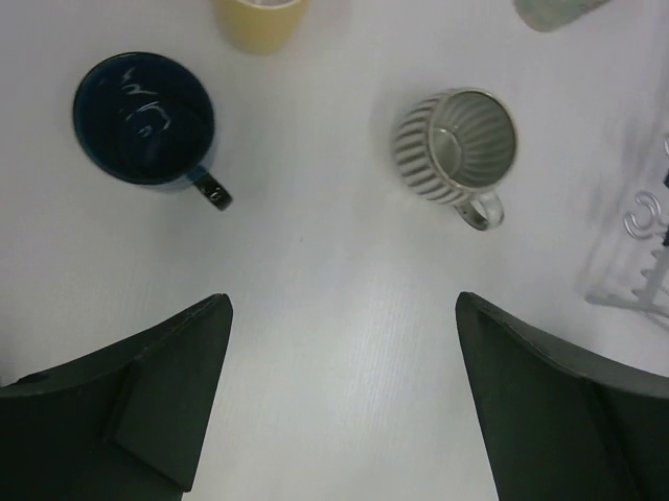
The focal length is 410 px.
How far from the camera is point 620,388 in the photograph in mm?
63

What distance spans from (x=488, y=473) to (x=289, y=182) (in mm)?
376

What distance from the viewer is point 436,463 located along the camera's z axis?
425mm

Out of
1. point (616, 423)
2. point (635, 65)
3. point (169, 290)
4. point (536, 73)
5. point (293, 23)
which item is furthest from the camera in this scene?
point (635, 65)

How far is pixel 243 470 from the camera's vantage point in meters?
0.379

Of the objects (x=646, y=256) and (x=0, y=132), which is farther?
(x=646, y=256)

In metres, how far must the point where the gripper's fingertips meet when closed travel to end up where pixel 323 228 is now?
0.245

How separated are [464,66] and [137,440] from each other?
17.43 inches

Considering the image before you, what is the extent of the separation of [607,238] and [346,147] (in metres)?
0.324

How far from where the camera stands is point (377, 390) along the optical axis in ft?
1.336

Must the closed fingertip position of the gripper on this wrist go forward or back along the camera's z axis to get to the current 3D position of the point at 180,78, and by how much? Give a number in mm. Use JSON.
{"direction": "forward", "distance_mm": 138}

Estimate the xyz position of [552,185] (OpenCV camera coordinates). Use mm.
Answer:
(235, -73, 449)

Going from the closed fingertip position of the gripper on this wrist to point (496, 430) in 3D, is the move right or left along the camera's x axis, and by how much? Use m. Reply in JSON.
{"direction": "right", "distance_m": 0.042}

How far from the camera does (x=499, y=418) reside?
10.8cm

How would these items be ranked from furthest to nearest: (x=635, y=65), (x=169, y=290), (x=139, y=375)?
(x=635, y=65) → (x=169, y=290) → (x=139, y=375)

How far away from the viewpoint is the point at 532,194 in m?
0.443

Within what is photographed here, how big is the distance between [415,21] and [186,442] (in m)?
0.427

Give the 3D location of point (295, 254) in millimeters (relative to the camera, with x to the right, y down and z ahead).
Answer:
(-42, 3, 385)

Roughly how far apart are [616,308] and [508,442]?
466 mm

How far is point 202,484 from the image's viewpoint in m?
0.371

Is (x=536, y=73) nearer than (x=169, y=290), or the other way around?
(x=169, y=290)

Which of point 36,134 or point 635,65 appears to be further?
point 635,65

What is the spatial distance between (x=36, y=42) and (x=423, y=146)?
32.9 cm

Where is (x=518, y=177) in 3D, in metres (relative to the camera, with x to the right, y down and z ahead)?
(0.193, -0.079, 0.439)

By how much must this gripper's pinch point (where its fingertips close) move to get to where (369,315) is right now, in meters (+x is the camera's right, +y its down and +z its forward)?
(0.028, 0.045, 0.254)

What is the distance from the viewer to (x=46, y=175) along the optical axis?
33.5cm

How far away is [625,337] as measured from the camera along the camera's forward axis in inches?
18.80
